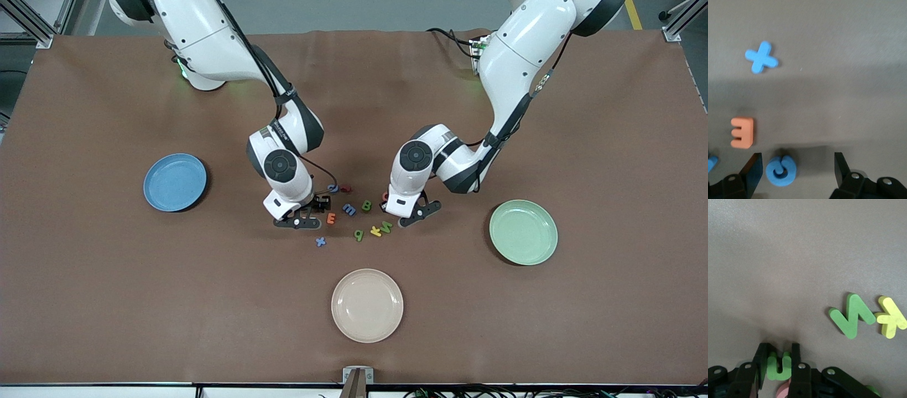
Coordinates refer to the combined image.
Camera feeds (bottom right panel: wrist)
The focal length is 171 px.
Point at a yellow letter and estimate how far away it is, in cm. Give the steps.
Position in the image: (890, 318)
Edge pixels: (878, 323), (898, 308)
Apparent size = sqrt((898 - 878)^2 + (323 - 308)^2) = 25 px
Actual size: about 2.0 cm
Distance = focal length * actual size / apparent size = 171 * 2.0 / 25 = 13.7 cm
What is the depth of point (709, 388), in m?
0.099
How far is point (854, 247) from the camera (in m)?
0.142
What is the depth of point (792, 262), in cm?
14.5
